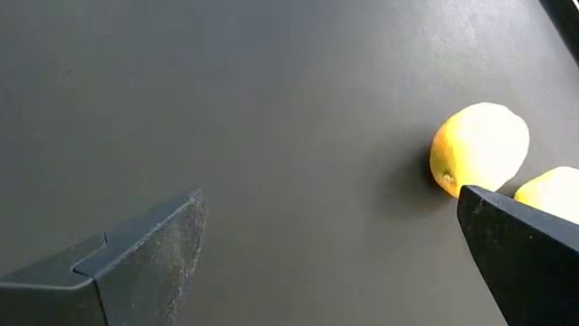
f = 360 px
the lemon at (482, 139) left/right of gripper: Right
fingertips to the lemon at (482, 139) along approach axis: 0.11 m
